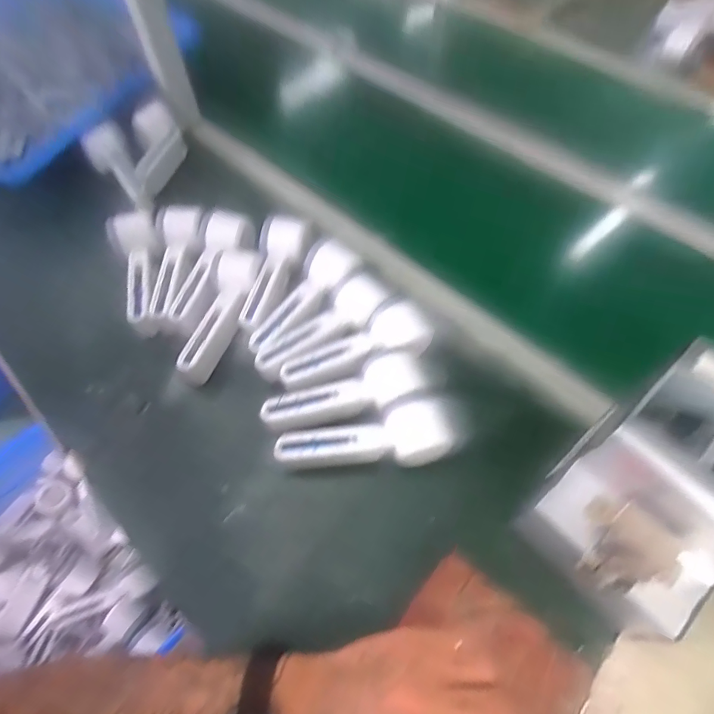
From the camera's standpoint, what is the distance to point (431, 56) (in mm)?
1089

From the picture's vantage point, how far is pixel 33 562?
71.6 cm

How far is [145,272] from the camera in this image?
507 mm

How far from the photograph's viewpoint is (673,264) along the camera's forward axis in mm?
758

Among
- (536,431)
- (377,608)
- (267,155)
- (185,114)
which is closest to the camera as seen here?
(377,608)

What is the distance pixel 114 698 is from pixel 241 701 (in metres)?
0.084

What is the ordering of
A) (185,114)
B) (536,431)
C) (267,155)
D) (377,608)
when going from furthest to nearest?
(267,155), (185,114), (536,431), (377,608)

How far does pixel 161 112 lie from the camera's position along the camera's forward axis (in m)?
0.649

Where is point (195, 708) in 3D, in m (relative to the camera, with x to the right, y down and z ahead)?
(-0.106, 0.232, 0.297)

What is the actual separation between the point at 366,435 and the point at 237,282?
0.808 feet

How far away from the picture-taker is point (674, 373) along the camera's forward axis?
13.78 inches

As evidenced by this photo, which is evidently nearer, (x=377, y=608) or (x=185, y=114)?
(x=377, y=608)

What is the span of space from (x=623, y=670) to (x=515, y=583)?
0.097 meters

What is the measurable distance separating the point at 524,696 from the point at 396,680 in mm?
118

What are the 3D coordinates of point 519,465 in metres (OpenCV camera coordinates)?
(0.163, 0.109, 0.453)

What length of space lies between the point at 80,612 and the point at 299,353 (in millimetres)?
592

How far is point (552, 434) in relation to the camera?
0.464m

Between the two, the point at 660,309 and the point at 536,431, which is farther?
the point at 660,309

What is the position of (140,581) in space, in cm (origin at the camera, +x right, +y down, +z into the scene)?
(-34.8, 36.0, 72.4)

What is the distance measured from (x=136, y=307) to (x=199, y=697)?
0.367 metres

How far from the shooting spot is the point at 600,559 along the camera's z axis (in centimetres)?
34.2

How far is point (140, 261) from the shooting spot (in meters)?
0.511

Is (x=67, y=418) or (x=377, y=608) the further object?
(x=67, y=418)
